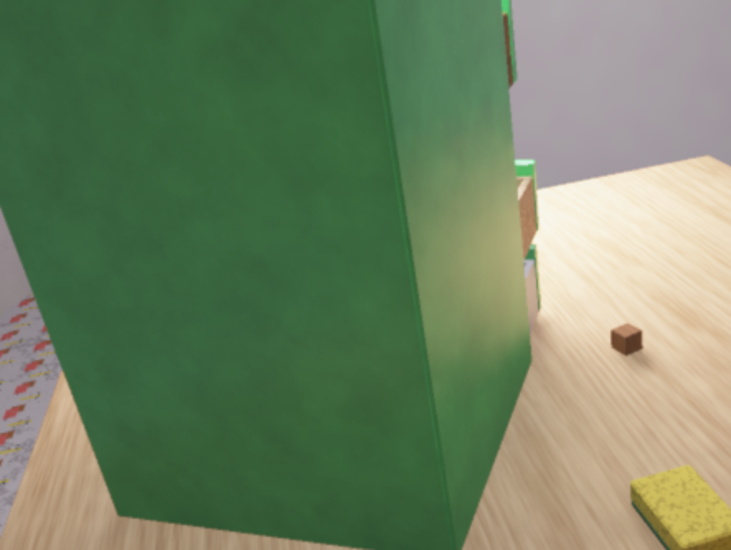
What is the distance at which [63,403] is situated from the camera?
1.030m

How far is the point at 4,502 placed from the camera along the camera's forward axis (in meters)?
2.216

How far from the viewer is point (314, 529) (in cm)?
71.8

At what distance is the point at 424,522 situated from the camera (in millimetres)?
668

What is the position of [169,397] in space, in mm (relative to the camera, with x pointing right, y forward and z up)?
(-165, 709, -104)

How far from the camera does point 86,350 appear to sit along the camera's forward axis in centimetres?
72.0

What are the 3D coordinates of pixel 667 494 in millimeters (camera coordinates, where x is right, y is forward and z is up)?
(248, 666, -181)

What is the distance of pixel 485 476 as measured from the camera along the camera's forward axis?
2.480ft

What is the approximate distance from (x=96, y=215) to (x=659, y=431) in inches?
21.36

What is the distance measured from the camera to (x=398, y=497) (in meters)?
0.666

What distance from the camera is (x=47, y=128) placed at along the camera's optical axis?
628 mm

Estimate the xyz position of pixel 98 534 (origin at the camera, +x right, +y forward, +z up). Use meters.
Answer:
(-0.251, 0.789, -0.245)

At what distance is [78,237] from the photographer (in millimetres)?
665
